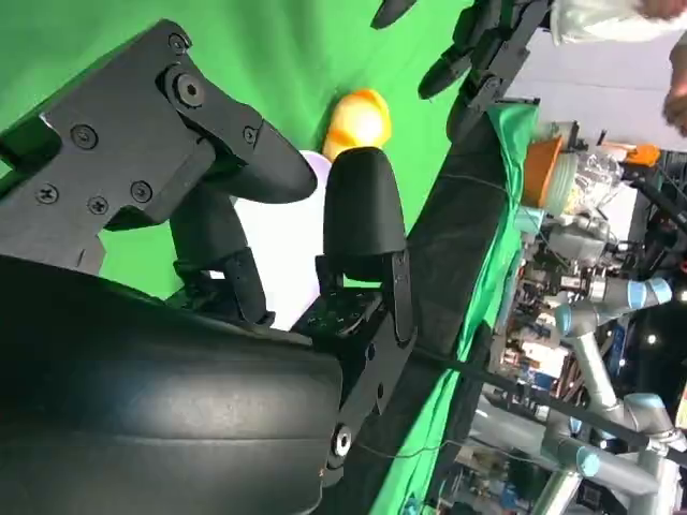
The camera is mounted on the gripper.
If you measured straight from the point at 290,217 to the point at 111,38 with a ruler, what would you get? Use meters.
About 0.23 m.
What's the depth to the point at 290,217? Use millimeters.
About 408 mm.
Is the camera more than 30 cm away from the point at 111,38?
No.
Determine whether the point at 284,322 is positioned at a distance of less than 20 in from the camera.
Yes.
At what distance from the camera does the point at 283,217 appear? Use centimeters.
About 40 cm.
